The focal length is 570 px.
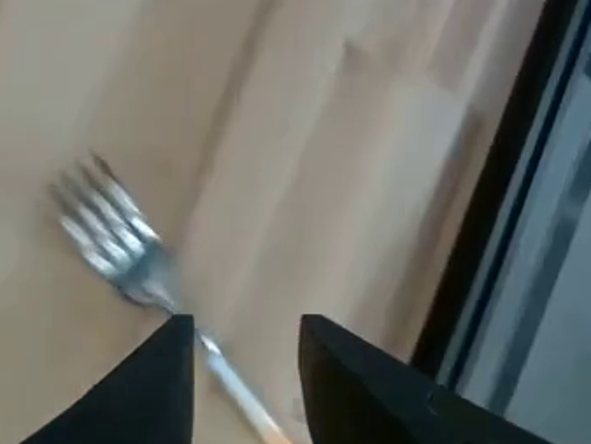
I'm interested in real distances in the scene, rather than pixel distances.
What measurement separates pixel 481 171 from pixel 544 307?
1524mm

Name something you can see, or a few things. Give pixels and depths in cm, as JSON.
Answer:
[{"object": "black frame rail", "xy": [526, 181], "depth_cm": 31.9}, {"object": "red-handled fork", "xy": [120, 248], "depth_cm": 21.4}]

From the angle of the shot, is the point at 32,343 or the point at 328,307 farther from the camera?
the point at 328,307

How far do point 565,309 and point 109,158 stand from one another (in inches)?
69.43

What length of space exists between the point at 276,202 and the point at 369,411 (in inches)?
7.05

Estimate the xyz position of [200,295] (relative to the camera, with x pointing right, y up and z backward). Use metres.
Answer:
(-0.039, -0.030, -0.233)

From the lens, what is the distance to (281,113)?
254 millimetres

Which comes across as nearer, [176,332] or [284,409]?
[176,332]

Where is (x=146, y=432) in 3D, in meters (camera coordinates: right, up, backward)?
(-0.016, -0.023, -0.060)

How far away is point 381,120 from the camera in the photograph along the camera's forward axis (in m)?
0.28

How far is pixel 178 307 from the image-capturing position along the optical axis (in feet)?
0.75

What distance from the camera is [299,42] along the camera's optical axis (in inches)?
10.19

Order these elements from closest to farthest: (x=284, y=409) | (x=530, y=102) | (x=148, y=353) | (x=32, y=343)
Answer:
(x=148, y=353) → (x=32, y=343) → (x=284, y=409) → (x=530, y=102)

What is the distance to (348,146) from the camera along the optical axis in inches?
10.74

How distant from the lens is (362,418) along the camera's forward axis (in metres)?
0.08

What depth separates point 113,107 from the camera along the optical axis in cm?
21.4

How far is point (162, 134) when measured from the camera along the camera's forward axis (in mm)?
224

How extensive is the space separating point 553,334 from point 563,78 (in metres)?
1.55
